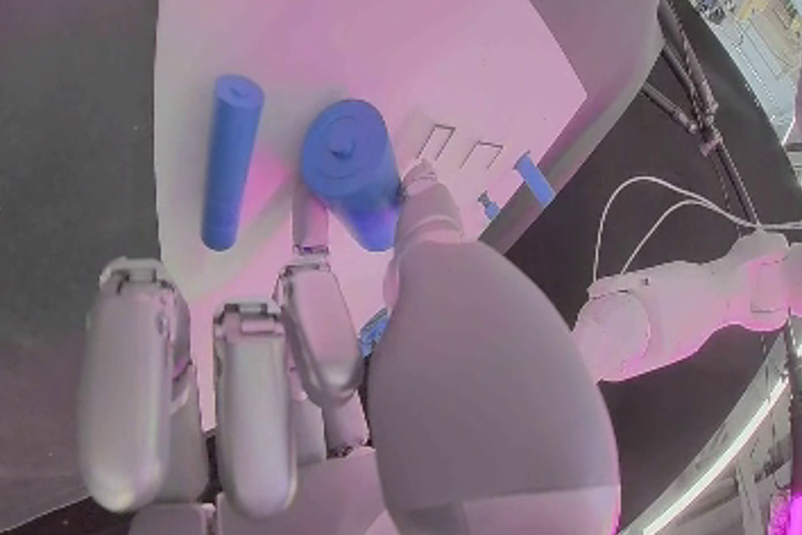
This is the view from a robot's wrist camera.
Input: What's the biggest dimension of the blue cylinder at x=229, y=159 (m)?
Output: roughly 0.048 metres
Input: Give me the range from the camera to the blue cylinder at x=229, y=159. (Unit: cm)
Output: roughly 7.9 centimetres
